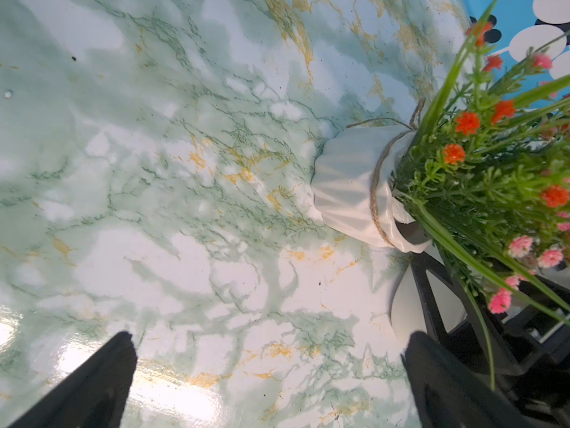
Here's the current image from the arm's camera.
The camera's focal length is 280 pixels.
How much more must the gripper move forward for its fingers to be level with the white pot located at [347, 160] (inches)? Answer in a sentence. The remaining forward travel before the fingers are even with the white pot located at [347, 160] is 5.6 in.
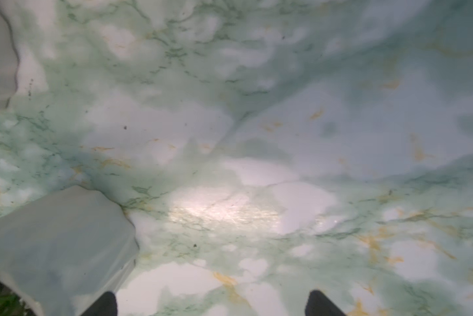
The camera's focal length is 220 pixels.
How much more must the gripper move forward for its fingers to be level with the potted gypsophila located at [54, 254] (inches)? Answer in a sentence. The remaining forward travel before the fingers are even with the potted gypsophila located at [54, 254] is 1.3 in.
